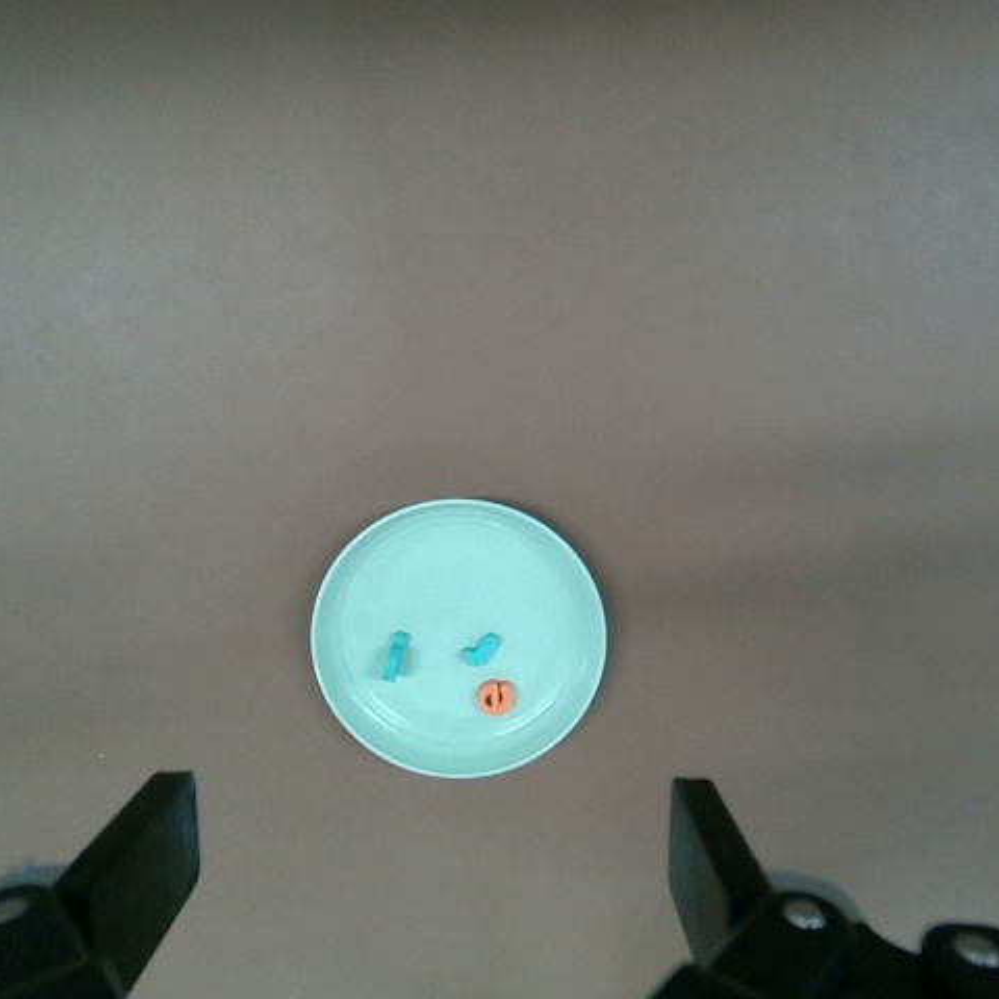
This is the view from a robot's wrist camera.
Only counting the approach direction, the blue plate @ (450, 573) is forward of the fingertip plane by 38.9 centimetres.
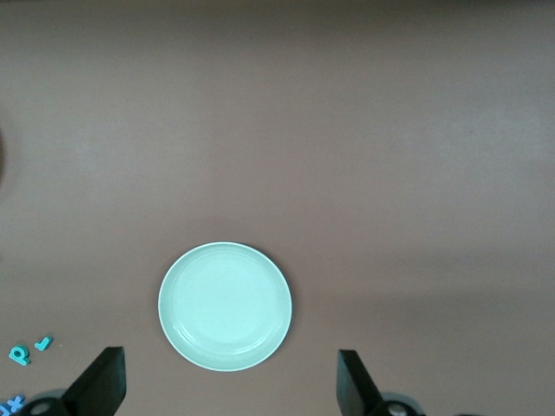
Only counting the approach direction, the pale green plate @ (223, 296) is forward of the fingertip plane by 38.4 centimetres.
